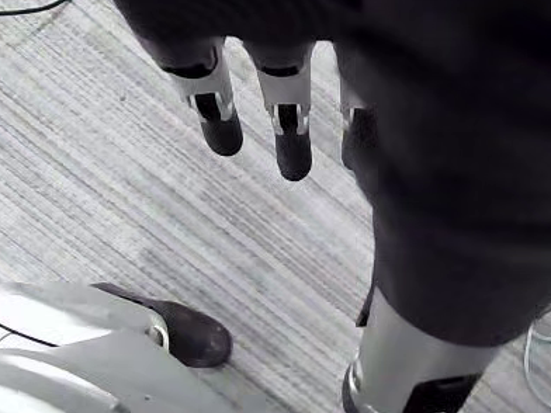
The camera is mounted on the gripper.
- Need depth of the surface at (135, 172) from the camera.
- 60.1 centimeters
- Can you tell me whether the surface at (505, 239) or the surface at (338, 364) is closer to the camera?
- the surface at (505, 239)
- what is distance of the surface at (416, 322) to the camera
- 8.2 centimeters
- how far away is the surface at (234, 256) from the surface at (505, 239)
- 54.5 centimeters
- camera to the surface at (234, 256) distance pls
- 59.4 centimeters
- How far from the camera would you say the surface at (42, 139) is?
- 60.0 centimeters
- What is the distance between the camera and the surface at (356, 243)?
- 61.0 centimeters
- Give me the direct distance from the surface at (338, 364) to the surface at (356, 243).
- 17.3 centimeters
